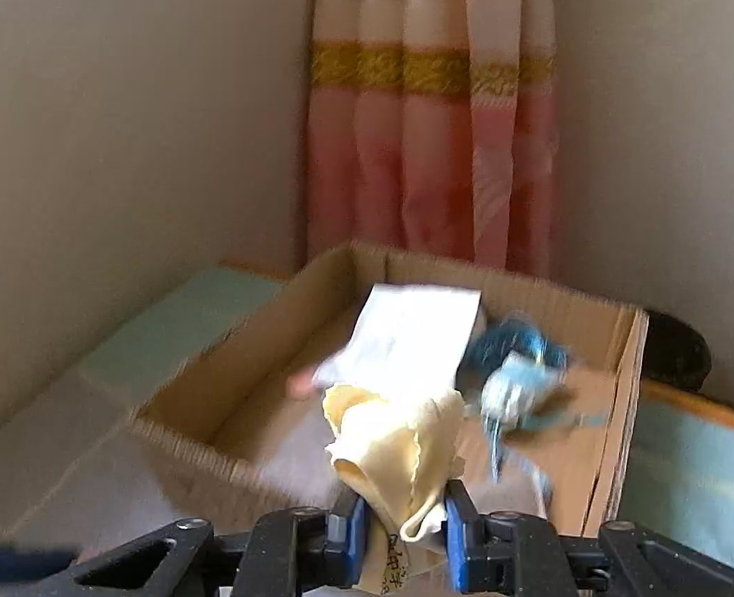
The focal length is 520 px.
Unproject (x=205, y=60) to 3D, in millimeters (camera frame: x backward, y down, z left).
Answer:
(-526, -271, 183)

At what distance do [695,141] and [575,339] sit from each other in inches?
28.74

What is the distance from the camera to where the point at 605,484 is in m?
0.238

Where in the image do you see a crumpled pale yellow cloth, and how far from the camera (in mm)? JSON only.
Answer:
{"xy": [398, 442], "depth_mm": 119}

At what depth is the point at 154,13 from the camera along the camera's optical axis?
1.434 feet

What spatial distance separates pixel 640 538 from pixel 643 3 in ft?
3.336

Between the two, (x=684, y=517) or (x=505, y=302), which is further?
(x=505, y=302)

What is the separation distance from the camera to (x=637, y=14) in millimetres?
773

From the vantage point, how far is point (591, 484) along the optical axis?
0.925 ft

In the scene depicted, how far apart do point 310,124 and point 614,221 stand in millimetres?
644

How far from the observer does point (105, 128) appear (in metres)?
0.433

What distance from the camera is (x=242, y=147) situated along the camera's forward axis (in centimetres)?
63.0

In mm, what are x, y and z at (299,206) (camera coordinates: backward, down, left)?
(-782, -141, 102)

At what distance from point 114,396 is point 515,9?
650 mm

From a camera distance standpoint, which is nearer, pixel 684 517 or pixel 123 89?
pixel 684 517

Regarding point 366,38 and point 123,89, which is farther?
point 366,38

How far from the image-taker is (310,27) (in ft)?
2.220

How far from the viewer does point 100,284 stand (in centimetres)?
47.1

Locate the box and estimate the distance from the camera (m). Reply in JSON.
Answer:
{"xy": [623, 421], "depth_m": 0.255}
